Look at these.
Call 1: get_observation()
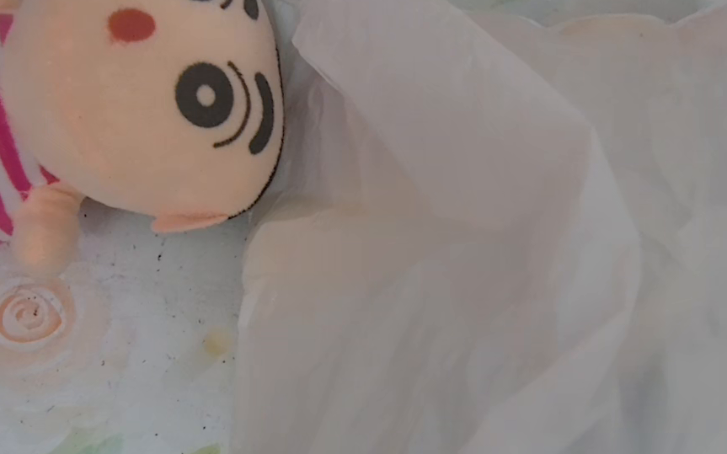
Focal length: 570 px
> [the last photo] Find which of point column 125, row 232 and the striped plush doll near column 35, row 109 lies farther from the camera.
Point column 125, row 232
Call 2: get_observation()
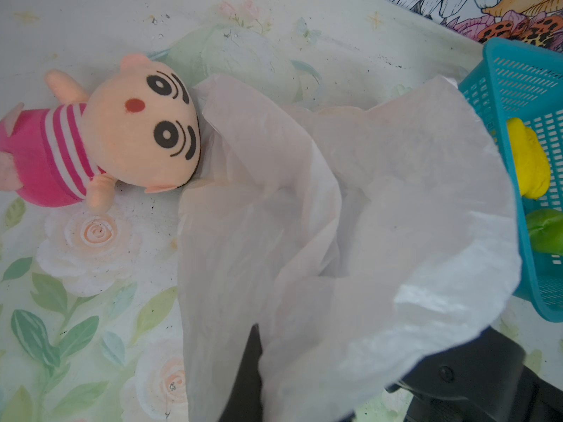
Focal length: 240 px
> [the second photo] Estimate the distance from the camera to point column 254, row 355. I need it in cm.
7.3 centimeters
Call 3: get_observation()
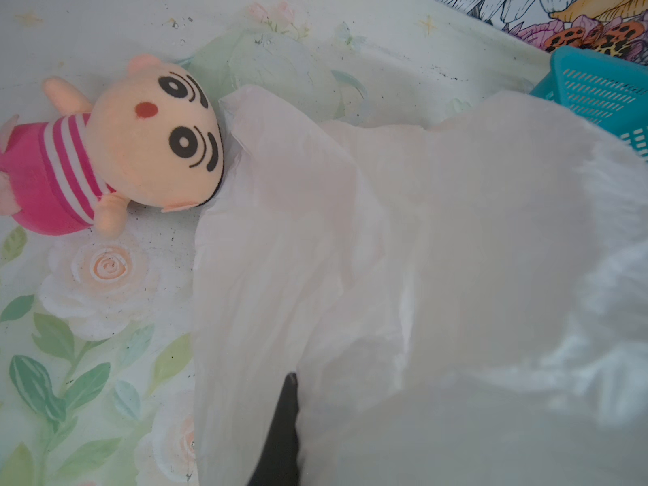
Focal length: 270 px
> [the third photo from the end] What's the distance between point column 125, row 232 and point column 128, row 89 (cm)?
9.2 centimeters
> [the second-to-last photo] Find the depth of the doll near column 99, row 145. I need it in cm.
19.2 centimeters
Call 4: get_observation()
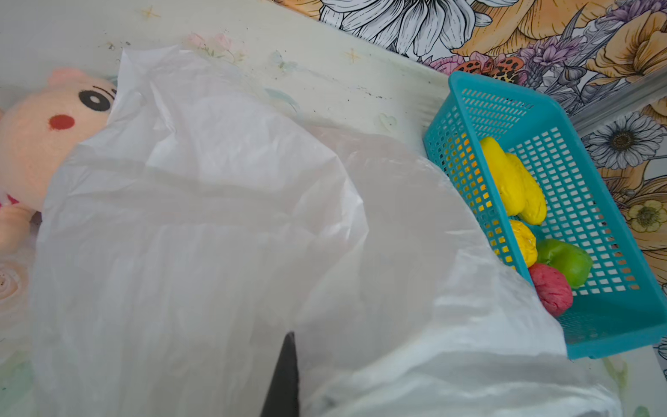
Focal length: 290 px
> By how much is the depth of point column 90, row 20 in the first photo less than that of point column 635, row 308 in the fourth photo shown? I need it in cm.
22.7 centimeters
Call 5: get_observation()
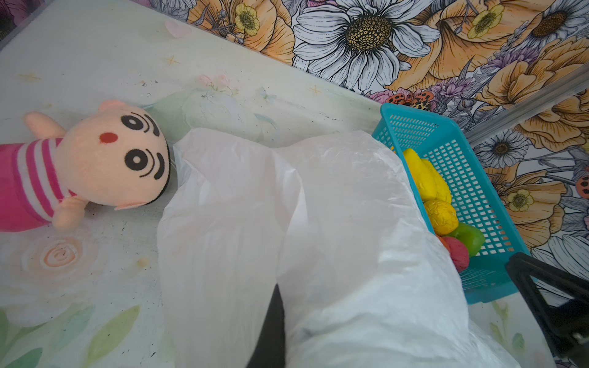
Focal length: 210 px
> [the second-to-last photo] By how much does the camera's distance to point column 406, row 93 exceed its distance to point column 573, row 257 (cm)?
8.1 centimeters
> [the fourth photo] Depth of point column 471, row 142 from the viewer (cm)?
40.6 centimeters
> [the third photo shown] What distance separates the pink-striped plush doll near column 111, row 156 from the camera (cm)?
18.7 centimeters
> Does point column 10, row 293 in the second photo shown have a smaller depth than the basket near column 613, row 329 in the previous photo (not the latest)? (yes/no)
Yes
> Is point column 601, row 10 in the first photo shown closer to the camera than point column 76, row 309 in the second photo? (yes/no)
No
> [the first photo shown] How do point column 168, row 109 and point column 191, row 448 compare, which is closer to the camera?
Point column 168, row 109
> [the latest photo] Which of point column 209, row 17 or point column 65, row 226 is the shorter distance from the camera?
Point column 65, row 226
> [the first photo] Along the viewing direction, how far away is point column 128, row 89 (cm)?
21.8 centimeters
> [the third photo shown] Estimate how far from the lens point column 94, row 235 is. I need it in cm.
23.9 centimeters
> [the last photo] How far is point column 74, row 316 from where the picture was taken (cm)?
21.7 centimeters
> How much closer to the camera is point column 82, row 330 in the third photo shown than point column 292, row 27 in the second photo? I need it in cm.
14.5 centimeters
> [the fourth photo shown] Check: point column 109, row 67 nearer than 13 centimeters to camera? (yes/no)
No
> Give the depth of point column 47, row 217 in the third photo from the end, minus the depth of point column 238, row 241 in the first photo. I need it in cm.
-9.5 centimeters
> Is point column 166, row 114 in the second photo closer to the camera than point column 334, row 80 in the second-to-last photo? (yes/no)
Yes
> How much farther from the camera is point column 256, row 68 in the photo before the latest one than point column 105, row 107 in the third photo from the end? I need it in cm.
22.6 centimeters
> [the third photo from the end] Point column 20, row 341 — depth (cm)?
21.6 centimeters
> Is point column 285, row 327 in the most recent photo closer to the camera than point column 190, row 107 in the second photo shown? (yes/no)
Yes
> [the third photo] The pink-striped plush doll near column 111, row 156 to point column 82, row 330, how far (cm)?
15.4 centimeters
